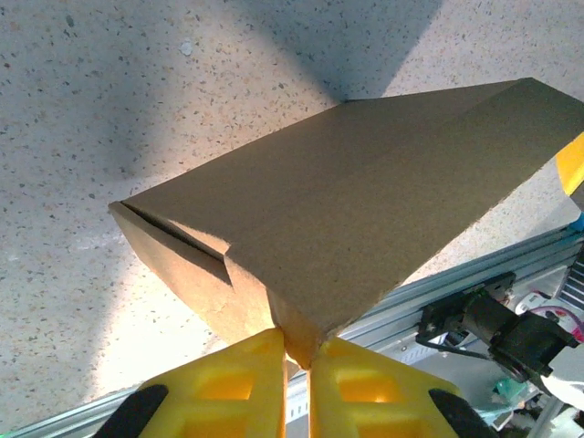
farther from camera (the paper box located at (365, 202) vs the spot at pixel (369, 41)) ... spot at pixel (369, 41)
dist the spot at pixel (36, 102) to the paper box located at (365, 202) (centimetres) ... 20.3
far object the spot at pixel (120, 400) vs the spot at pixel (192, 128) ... spot at pixel (120, 400)
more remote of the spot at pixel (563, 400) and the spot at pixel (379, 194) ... spot at pixel (563, 400)
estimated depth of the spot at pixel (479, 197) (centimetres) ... 11.7
